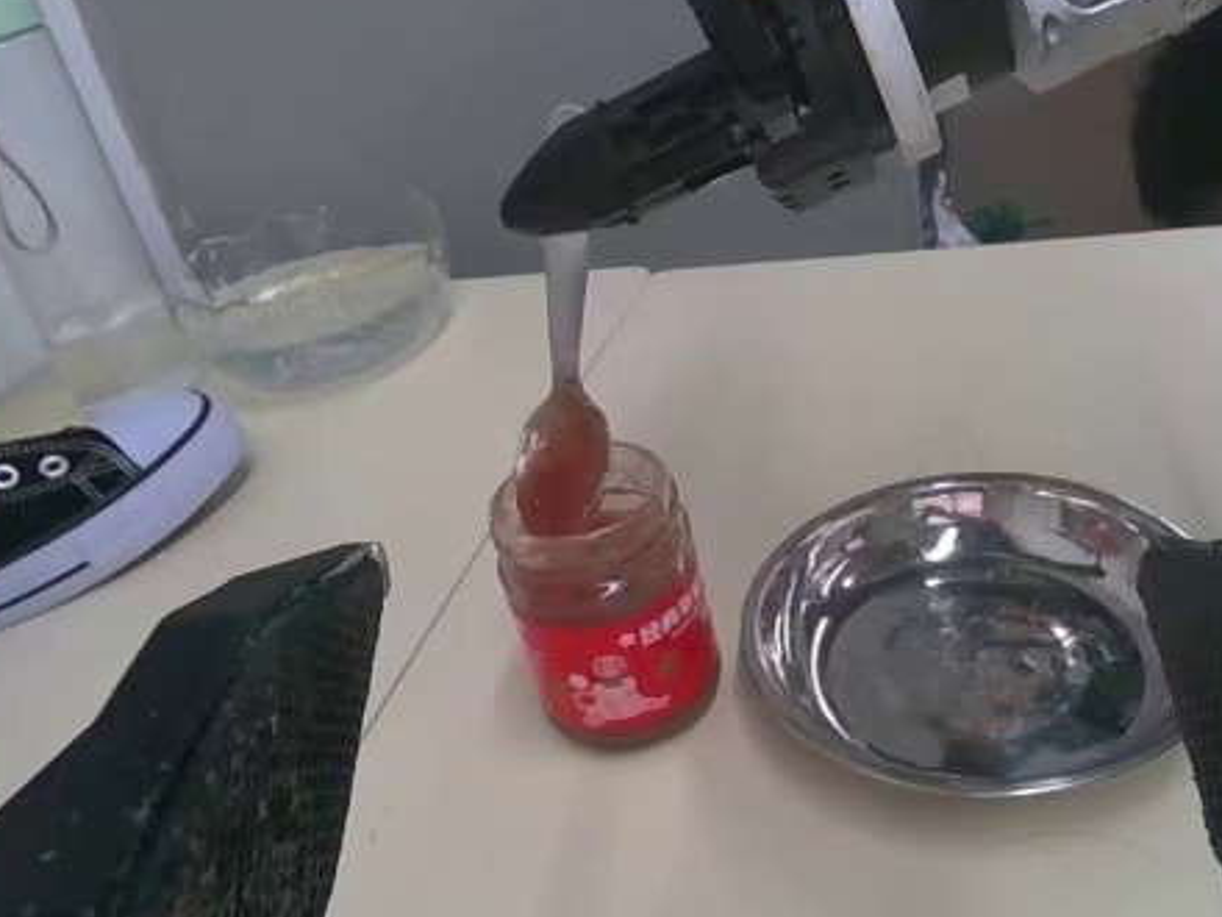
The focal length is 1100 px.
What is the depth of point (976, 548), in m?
0.361
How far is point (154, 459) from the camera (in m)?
0.480
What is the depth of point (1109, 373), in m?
0.466
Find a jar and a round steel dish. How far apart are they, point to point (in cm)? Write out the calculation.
Jar: at (606, 598), depth ≈ 30.3 cm
Round steel dish: at (945, 632), depth ≈ 34.3 cm
Gap in the image plane ≈ 10.5 cm
Depth gap = 34.3 - 30.3 = 4.0 cm
Distance = √(gap in the image plane² + depth gap²) = √(10.5² + 4.0²) = 11.2 cm
